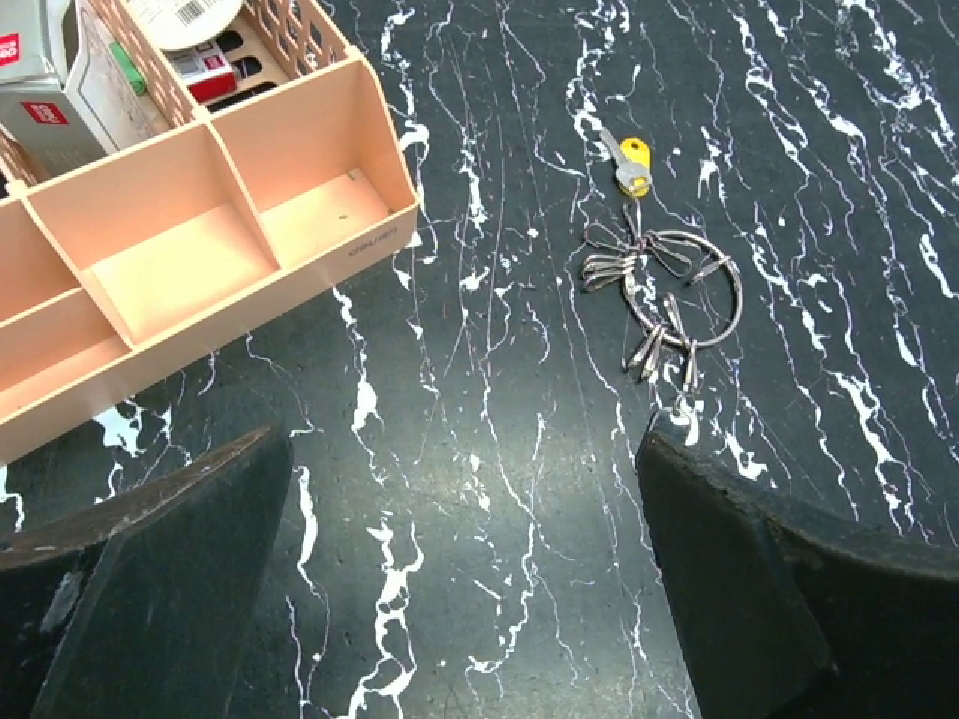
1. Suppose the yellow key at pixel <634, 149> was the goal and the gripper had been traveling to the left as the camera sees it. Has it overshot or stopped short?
overshot
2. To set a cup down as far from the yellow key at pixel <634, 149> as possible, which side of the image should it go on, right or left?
left
